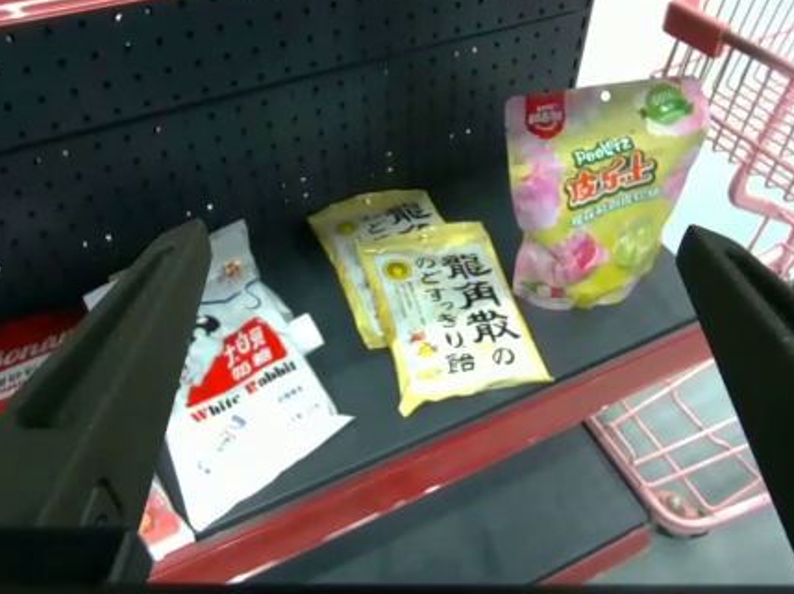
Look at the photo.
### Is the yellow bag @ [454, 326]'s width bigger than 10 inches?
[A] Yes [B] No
[B]

